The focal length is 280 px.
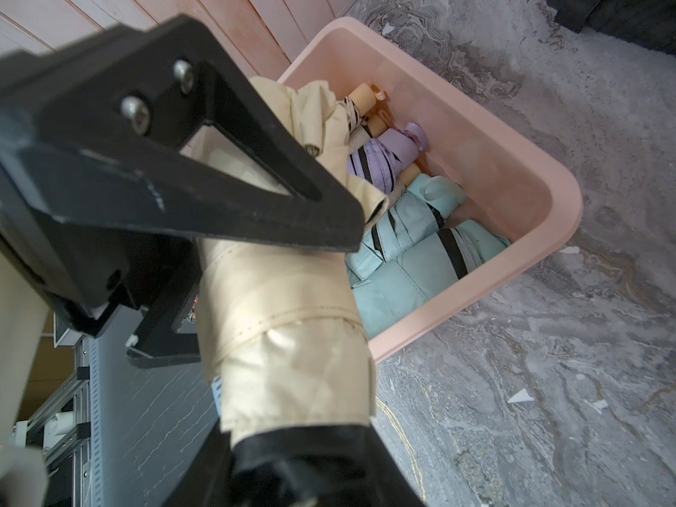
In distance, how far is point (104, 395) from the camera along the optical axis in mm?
551

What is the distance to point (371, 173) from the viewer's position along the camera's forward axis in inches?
12.02

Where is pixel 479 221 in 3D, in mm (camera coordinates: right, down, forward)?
(130, -29, 291)

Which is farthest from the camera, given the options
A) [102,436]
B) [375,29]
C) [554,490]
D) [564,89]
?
[102,436]

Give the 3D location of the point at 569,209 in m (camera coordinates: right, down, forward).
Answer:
(0.127, -0.023, 0.181)

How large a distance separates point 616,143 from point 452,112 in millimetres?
183

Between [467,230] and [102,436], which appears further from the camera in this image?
[102,436]

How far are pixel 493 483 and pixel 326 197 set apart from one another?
31.7cm

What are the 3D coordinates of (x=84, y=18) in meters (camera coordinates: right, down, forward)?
(-0.383, -0.334, 0.370)

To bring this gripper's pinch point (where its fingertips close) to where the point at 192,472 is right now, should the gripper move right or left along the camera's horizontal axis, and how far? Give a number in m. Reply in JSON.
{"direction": "left", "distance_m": 0.018}

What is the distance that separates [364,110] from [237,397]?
1.062 feet

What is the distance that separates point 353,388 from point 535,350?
28.3 centimetres

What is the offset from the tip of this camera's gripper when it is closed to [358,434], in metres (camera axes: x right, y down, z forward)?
(0.018, -0.012, -0.030)

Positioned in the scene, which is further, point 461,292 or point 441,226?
point 441,226

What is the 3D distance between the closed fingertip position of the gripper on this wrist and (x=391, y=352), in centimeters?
11.7

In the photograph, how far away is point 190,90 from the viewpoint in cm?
6.5

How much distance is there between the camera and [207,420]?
0.416 m

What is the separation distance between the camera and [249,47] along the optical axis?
522 mm

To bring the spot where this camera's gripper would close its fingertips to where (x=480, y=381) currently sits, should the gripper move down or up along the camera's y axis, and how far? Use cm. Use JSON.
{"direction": "down", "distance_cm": 6.5}

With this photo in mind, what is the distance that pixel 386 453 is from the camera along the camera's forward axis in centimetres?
7.0

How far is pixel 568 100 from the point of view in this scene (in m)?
0.328

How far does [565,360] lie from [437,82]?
9.63 inches

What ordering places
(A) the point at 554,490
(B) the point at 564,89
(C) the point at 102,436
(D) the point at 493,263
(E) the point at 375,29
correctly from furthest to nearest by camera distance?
(C) the point at 102,436, (E) the point at 375,29, (B) the point at 564,89, (A) the point at 554,490, (D) the point at 493,263

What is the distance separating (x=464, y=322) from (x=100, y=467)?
704 mm

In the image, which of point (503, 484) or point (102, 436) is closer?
point (503, 484)

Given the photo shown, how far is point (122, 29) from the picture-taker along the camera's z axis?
5.4cm

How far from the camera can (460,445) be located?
0.292 m
